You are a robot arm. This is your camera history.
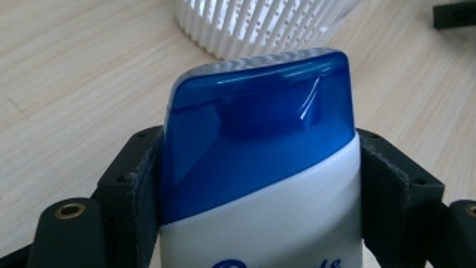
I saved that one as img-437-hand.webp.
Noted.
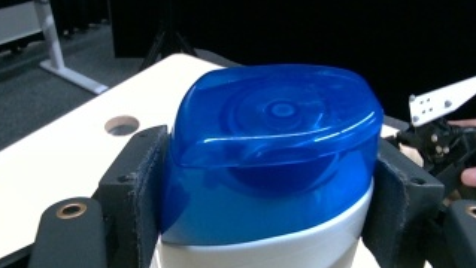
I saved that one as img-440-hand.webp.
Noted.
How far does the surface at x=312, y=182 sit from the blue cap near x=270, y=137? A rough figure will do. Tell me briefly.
approx 14 millimeters
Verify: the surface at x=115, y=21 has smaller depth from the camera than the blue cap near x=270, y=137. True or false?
false
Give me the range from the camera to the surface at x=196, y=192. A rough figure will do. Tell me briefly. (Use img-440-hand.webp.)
72 millimeters, roughly.
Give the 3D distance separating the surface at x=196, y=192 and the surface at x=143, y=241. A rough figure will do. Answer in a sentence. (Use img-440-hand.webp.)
That's roughly 18 millimeters.
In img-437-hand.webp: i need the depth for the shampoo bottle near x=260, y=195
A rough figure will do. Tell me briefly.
Close to 76 millimeters.
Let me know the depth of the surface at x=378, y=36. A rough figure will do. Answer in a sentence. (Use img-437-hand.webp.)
The camera is 305 millimeters from the surface at x=378, y=36.
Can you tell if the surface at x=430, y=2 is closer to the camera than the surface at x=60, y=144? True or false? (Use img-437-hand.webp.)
false
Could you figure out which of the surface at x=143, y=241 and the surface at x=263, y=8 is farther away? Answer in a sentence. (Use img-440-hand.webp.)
The surface at x=263, y=8 lies farther out.
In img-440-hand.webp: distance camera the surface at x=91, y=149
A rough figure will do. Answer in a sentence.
It's roughly 423 millimeters from the lens.
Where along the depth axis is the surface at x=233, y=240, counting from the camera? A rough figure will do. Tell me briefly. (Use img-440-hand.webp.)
76 millimeters from the camera.
